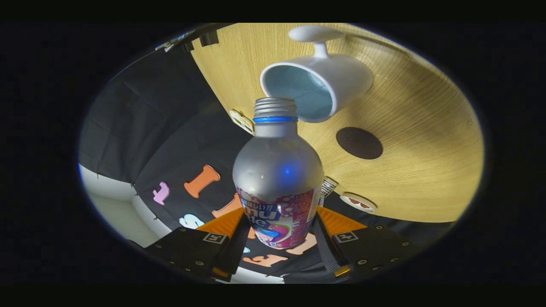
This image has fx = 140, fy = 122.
Q: When you look at this picture and think about how far things are from the camera, which would you say is nearer, the surface at [172, 157] or the coaster at [359, 143]?
A: The coaster at [359, 143]
Q: Determine whether the surface at [251, 148] is located at a distance greater than 20 cm from the camera. Reply YES or NO.
A: NO
Q: Distance from camera to the surface at [173, 141] minus distance to the surface at [262, 127]: what is it?
A: Approx. 63.8 cm
Q: The surface at [358, 116]: less than 8 cm from camera? Reply YES or NO.
A: NO
